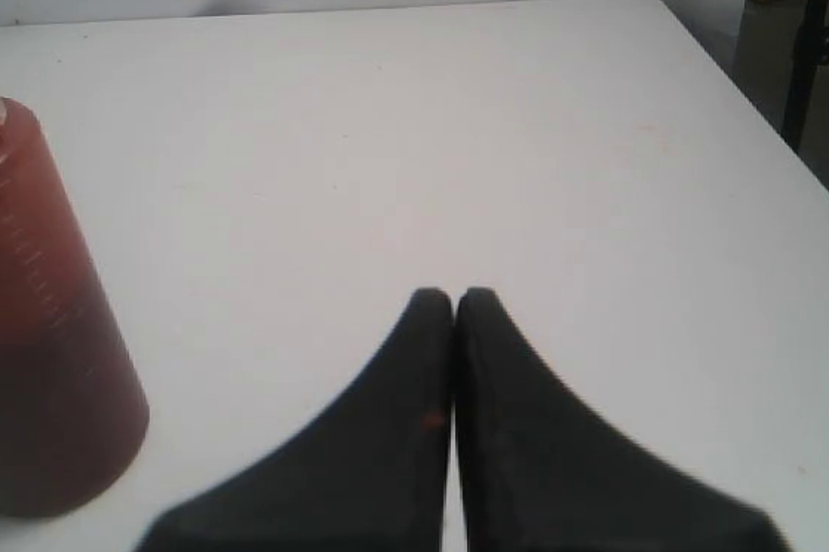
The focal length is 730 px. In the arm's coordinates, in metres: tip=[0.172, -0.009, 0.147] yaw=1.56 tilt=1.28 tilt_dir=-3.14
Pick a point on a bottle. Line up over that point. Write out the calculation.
Bottle: pixel (28, 296)
Going straight down, the gripper lands: below the picture
Error right in the picture ≈ -0.135 m
Error up in the picture ≈ 0.090 m
Picture right, in the arm's axes = (cos(yaw), sin(yaw)) = (cos(1.56), sin(1.56)) = (0.011, 1.000)
Picture up, in the arm's axes = (-sin(yaw), cos(yaw)) = (-1.000, 0.011)
Move = error right * picture right + error up * picture up = -0.135 * (0.011, 1.000) + 0.090 * (-1.000, 0.011) = (-0.091, -0.134) m
Goal = tip + move = (0.172, -0.009) + (-0.091, -0.134) = (0.081, -0.143) m
Length of the move = sqrt((-0.091)^2 + (-0.134)^2) = 0.162 m
Lined up already (within 0.02 m)? 0.162 >= 0.02, so no
